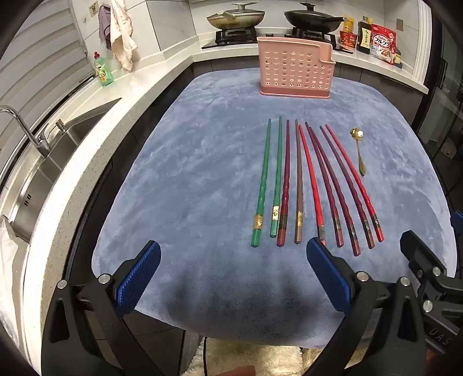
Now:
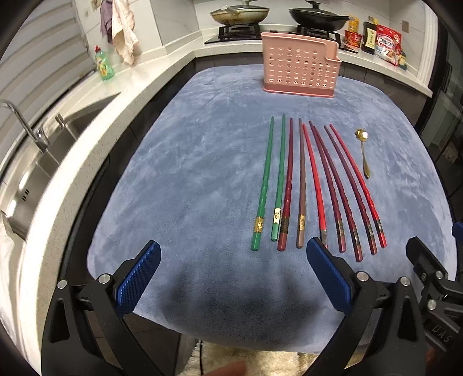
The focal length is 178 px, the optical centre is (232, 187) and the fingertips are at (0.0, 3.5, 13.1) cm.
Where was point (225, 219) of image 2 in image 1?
[226, 218]
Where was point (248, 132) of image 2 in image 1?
[246, 135]
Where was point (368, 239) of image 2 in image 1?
[365, 233]
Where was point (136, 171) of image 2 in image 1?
[139, 174]
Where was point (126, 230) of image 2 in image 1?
[130, 231]
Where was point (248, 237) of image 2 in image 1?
[248, 234]
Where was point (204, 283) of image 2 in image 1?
[206, 279]
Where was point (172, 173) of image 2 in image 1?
[174, 175]
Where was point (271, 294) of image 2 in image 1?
[272, 288]
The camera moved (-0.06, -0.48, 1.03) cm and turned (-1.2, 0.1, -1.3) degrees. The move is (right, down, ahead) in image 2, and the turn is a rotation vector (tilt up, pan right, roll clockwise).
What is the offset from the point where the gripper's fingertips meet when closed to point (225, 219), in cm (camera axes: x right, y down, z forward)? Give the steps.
Match in image 1: (226, 218)
Lens distortion: small
Without the rotation = (226, 218) rotated by (1.2, -0.1, 1.3) degrees = (225, 214)
Shift in y = 214 - 219 = -5 px, too small to triangulate
Estimated depth ≈ 21.2 cm
Right of the camera = (x - centre x) × depth / focal length = (225 - 232) × 21.2 / 178 = -0.8 cm
Down from the camera = (y - centre y) × depth / focal length = (219 - 187) × 21.2 / 178 = 3.8 cm
Offset = (right, down, depth) - fingertips = (-0.8, 3.8, 21.2) - (0.0, 3.5, 13.1) = (-0.8, 0.3, 8.1) cm
Would the fingertips close on that exact spot? no
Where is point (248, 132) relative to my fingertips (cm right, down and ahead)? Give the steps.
Match in image 1: (246, 135)
Lens distortion: small
Without the rotation = (246, 135) rotated by (1.2, -0.1, 1.3) degrees = (247, 131)
Shift in x = 247 - 248 = -1 px, too small to triangulate
Estimated depth ≈ 29.2 cm
Right of the camera ≈ 2.8 cm
Down from the camera ≈ -9.3 cm
Offset = (right, down, depth) - fingertips = (2.8, -9.3, 29.2) - (0.0, 3.5, 13.1) = (2.8, -12.8, 16.1) cm
Would the fingertips close on that exact spot? no
